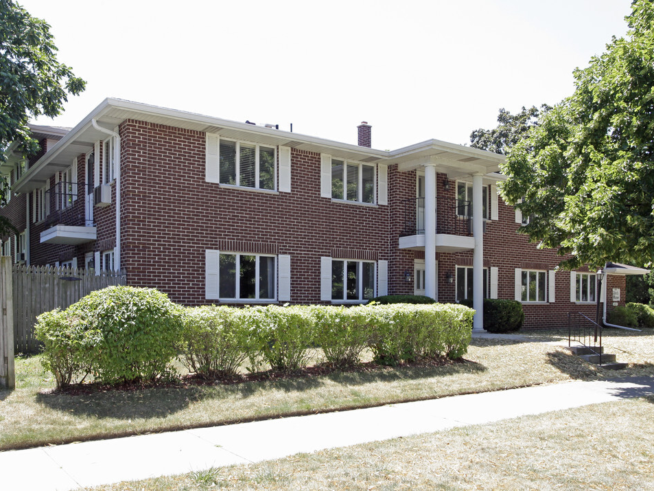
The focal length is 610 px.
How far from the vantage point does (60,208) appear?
18.3 meters

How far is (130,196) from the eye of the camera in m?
13.6

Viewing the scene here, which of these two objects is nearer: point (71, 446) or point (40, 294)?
point (71, 446)

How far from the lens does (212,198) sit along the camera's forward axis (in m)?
14.8

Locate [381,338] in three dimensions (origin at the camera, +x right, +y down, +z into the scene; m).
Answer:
(0.97, 1.66, 11.03)

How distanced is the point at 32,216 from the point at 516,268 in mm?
17358

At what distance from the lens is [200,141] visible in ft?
48.2

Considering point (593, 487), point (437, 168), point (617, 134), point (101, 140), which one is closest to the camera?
point (593, 487)

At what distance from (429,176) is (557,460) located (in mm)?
12497

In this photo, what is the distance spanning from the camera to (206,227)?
1463 centimetres

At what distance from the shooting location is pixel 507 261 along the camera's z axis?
21.8m

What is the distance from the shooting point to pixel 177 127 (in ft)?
47.0

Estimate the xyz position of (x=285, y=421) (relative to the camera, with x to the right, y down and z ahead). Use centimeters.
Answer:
(-50, 214, 742)

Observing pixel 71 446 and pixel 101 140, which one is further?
pixel 101 140

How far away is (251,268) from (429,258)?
5389 millimetres

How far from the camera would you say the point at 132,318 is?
8161mm

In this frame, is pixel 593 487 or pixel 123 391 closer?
pixel 593 487

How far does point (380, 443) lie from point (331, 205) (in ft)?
37.1

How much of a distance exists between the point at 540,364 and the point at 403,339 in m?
3.23

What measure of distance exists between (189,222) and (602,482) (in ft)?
36.0

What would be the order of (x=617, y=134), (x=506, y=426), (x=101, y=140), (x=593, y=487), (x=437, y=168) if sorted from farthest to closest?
(x=437, y=168), (x=101, y=140), (x=617, y=134), (x=506, y=426), (x=593, y=487)

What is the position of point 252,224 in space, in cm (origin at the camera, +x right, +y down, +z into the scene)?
(-189, -54, 1547)

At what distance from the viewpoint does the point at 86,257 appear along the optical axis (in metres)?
16.6
